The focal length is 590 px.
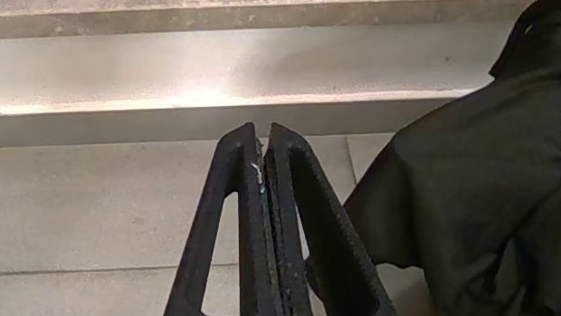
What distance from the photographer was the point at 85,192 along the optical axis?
894 millimetres

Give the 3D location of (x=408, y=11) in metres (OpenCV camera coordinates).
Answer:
(0.170, -0.198, 0.827)

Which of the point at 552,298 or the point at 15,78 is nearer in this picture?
the point at 552,298

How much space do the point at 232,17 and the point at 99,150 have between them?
32.7 centimetres

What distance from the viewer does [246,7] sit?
2.582 feet

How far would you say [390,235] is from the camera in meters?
0.516

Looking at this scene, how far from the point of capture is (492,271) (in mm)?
487

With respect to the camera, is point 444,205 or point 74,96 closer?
point 444,205

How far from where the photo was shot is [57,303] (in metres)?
0.780

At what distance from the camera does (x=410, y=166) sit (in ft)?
1.605

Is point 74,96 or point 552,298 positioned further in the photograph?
point 74,96

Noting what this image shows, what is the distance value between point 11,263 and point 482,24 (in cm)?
75.9

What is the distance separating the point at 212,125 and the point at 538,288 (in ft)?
1.964

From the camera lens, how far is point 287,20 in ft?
2.652

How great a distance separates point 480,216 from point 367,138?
52.4cm

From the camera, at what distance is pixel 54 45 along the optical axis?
2.707ft

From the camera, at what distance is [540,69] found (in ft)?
1.914

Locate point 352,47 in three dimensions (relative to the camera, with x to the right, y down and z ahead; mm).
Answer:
(104, -164, 898)

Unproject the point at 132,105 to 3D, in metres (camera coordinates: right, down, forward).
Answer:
(-0.233, -0.084, 0.914)

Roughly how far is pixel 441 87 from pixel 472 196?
0.525 m

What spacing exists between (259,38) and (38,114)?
36.5cm
